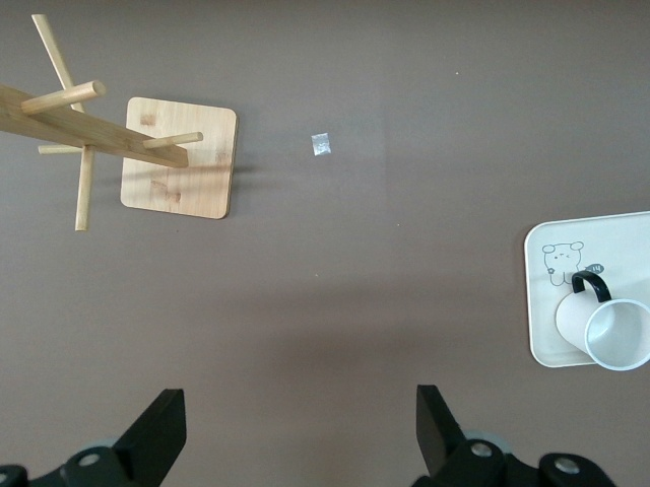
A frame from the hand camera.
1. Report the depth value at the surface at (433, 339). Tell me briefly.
Looking through the camera, the surface at (433, 339) is about 23.3 inches away.
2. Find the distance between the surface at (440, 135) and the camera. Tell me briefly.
The surface at (440, 135) sits 22.1 inches from the camera.
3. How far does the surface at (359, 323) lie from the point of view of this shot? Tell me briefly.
The camera is separated from the surface at (359, 323) by 23.3 inches.
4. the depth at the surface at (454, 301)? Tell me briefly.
Along the camera's viewing axis, the surface at (454, 301) is 23.0 inches out.
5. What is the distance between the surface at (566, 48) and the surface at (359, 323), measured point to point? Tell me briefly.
The distance separating the surface at (566, 48) and the surface at (359, 323) is roughly 19.2 inches.
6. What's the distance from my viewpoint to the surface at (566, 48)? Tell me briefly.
The surface at (566, 48) is at a depth of 21.4 inches.
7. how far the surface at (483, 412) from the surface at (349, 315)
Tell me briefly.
The Euclidean distance from the surface at (483, 412) to the surface at (349, 315) measures 10.1 inches.
